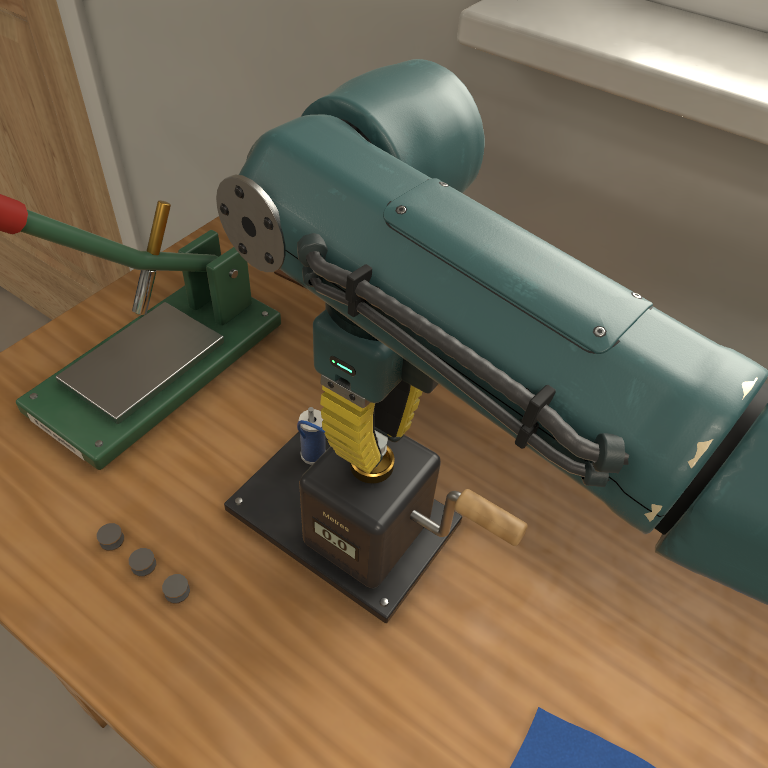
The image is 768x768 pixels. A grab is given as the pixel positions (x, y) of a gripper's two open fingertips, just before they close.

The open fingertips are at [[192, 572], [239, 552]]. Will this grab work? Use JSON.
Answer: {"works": false, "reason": "misses"}

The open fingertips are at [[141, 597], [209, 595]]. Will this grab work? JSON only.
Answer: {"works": true}

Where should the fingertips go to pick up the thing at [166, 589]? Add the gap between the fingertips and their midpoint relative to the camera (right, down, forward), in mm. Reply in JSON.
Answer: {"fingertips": [[151, 601], [201, 580]], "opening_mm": 42, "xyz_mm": [-171, 171, 574]}

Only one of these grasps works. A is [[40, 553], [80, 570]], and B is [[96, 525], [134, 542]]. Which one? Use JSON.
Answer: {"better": "B", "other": "misses"}

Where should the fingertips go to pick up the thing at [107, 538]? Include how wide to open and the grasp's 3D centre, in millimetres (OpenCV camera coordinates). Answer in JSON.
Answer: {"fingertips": [[87, 550], [134, 527]], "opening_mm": 42, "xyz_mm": [-237, 134, 602]}

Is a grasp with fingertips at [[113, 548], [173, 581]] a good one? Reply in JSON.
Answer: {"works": false, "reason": "blocked"}

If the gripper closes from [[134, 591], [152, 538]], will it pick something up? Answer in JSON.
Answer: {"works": true}

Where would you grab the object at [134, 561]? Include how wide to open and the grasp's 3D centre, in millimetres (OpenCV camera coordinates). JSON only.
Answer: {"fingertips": [[118, 575], [167, 552]], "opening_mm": 42, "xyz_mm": [-204, 152, 588]}

